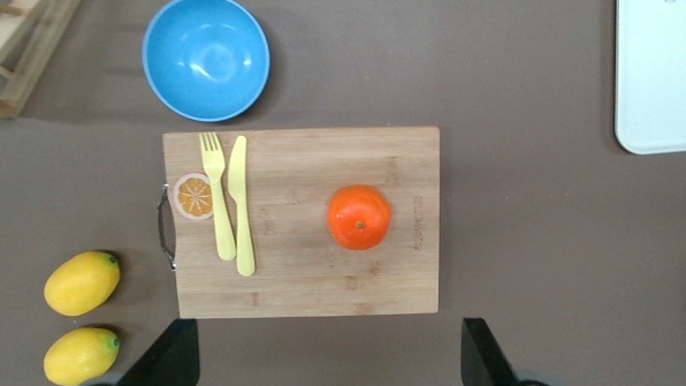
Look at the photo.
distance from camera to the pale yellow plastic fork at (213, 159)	20.7 in
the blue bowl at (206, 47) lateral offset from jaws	6.4 in left
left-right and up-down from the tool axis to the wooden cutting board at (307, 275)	2.1 in left, 4.6 in down
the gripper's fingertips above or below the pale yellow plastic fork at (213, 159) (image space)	below
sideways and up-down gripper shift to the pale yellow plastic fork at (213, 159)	6.4 in left, 1.2 in up
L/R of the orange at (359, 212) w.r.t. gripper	right
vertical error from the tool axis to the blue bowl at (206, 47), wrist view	6.2 in up
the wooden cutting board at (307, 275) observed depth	21.9 in
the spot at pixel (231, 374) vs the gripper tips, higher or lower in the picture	lower
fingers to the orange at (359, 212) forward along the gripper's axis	12.7 in
